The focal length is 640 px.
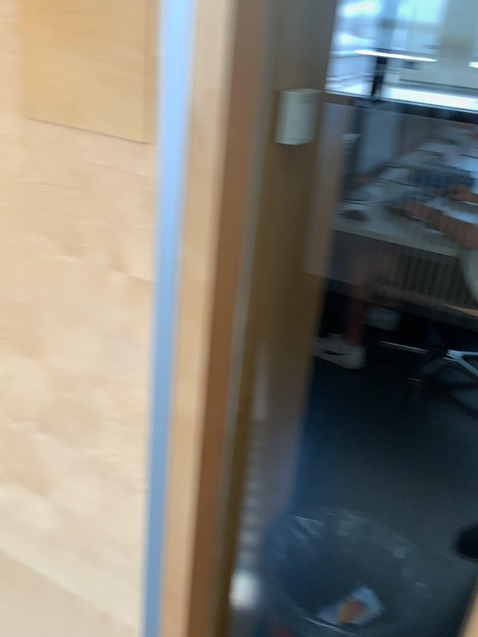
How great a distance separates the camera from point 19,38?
2.72 ft

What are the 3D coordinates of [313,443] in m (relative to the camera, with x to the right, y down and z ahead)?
(0.29, 0.49, 2.56)

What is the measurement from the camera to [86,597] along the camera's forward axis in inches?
49.3

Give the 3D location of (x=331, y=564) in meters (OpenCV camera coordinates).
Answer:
(0.24, 0.63, 1.66)

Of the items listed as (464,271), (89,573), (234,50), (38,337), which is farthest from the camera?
(464,271)

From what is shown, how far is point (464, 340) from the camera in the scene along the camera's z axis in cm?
314

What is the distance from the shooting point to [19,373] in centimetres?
109

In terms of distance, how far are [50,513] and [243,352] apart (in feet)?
1.53

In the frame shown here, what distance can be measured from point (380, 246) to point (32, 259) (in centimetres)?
200

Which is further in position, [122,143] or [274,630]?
[274,630]

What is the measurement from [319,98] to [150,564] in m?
0.84

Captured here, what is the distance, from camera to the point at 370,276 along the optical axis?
288 cm

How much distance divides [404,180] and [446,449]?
1.37 metres

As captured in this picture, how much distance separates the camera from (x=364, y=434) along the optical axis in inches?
103

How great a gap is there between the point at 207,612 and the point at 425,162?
8.99ft

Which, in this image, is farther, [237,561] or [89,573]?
[237,561]

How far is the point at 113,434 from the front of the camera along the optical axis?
1.03 metres

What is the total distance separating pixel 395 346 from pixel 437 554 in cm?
126

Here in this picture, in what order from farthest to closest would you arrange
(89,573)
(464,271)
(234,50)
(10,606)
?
1. (464,271)
2. (10,606)
3. (89,573)
4. (234,50)

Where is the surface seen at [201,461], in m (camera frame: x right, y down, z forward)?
(-0.06, 0.23, 1.03)

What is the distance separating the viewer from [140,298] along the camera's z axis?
0.88 metres

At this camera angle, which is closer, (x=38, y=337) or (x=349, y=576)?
(x=38, y=337)

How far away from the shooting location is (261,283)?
127cm
